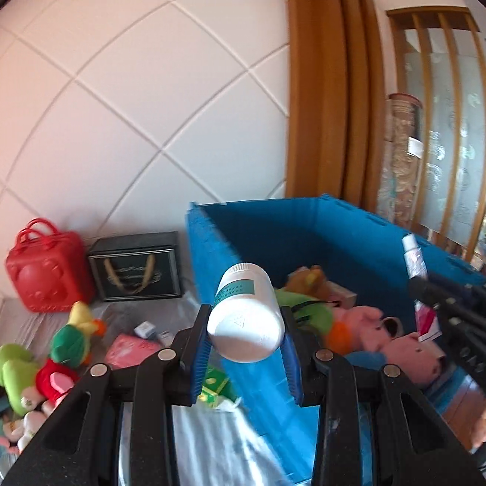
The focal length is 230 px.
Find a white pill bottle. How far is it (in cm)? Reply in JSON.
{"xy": [246, 311], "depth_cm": 9.4}
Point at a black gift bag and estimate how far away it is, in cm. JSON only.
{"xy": [136, 269], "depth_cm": 60.7}
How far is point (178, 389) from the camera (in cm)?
6.5
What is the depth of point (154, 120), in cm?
59.5
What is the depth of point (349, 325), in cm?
35.3
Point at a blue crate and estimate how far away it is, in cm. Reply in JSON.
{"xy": [319, 231], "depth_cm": 67.1}
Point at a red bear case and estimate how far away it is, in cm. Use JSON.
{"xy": [46, 269], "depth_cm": 45.6}
